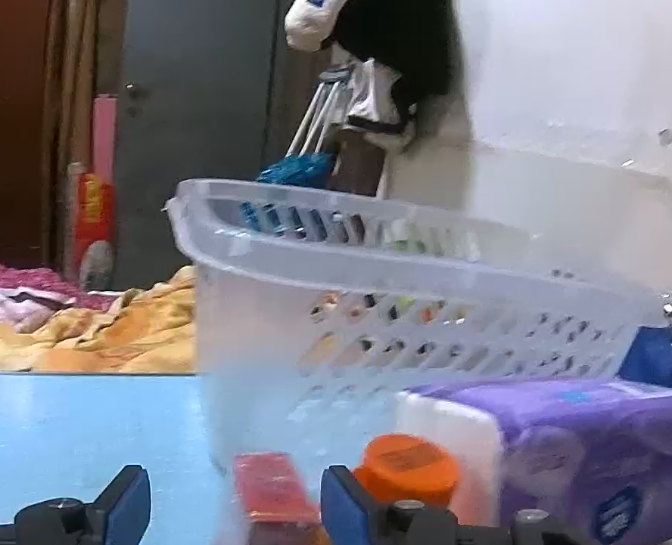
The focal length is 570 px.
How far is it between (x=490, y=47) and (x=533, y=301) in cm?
123.8

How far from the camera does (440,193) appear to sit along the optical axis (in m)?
1.513

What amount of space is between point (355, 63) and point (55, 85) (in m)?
1.322

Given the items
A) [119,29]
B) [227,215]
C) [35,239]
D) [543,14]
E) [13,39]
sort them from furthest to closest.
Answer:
[119,29], [35,239], [13,39], [543,14], [227,215]

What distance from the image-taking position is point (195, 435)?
302 millimetres

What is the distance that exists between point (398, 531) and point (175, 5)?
275.4cm

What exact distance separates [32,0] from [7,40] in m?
0.196

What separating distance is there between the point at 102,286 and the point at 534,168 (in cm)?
200.1

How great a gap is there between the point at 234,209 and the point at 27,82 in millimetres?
2083

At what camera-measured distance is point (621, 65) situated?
0.965 metres

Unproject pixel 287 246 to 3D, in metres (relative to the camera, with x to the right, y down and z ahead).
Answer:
(-0.019, -0.010, 0.222)

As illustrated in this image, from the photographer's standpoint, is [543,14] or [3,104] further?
[3,104]

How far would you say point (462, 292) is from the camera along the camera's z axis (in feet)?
0.811

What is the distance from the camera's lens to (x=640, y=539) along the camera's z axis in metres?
0.189

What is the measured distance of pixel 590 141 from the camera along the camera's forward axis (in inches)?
41.46

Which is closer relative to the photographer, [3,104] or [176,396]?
[176,396]

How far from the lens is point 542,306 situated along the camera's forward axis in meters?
0.267

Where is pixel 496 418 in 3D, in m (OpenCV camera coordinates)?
(0.055, 0.047, 0.180)

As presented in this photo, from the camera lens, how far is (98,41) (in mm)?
2374

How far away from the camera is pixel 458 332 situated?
0.264m

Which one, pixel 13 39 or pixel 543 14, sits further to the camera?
pixel 13 39

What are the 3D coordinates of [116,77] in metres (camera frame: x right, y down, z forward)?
(-0.985, -0.951, 2.414)

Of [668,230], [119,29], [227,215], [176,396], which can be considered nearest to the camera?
[176,396]
